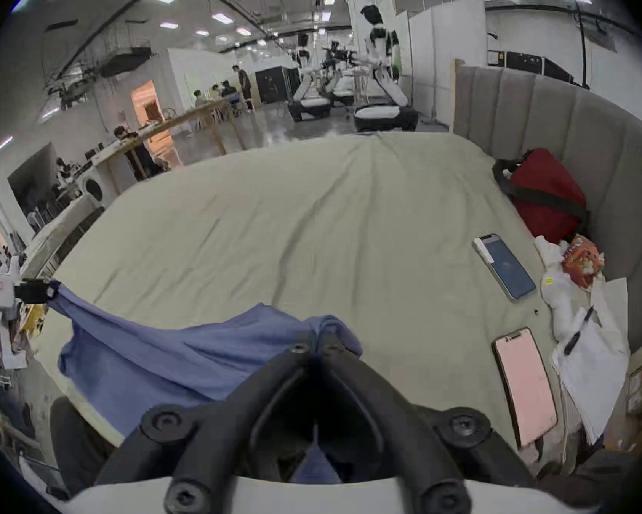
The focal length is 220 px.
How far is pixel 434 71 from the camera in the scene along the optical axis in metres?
1.95

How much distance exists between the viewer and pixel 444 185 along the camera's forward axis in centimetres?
48.3

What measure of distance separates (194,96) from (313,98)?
5013 mm

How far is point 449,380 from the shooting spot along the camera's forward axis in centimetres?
20.3

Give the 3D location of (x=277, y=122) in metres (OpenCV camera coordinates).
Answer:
(-0.863, -2.610, 3.642)

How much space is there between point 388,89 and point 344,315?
8.120 ft

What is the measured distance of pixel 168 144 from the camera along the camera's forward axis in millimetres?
4943

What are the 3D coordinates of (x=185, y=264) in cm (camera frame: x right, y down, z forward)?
(-28.8, 1.9, 40.5)

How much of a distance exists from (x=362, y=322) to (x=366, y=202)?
285 mm

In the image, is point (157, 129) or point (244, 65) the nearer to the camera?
point (157, 129)

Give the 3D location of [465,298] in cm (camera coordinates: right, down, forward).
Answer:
(21.5, 6.5, 27.3)

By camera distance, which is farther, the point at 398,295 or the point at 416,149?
the point at 416,149

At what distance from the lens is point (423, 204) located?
0.44m

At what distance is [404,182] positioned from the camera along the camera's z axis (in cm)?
50.9

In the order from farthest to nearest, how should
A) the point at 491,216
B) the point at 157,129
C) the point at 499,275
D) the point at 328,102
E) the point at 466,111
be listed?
the point at 328,102 → the point at 157,129 → the point at 466,111 → the point at 491,216 → the point at 499,275

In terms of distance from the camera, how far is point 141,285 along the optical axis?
0.38 metres

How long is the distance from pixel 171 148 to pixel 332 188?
6.47 m

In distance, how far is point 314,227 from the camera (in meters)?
0.43

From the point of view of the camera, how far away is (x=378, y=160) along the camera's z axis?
2.057 feet

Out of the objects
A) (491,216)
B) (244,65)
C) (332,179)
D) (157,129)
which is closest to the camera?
(491,216)

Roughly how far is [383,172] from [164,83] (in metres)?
7.74

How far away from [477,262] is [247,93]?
7387 millimetres

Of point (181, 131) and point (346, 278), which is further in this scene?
point (181, 131)
